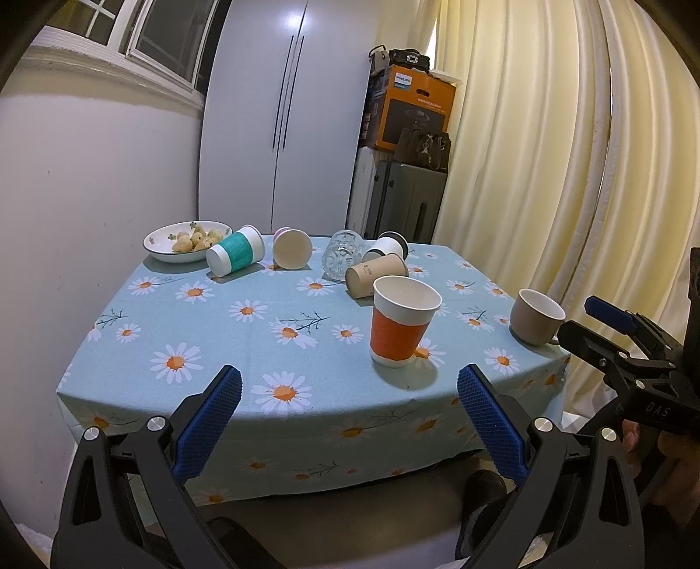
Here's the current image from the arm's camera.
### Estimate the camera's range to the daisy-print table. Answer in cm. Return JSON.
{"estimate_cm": 33}

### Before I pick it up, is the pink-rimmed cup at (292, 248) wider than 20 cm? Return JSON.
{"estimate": false}

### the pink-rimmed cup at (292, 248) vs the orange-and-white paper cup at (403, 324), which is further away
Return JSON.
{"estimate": "pink-rimmed cup"}

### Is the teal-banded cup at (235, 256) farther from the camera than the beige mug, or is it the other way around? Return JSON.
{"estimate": "teal-banded cup"}

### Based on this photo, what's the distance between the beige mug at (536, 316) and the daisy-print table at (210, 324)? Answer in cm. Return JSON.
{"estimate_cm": 49}

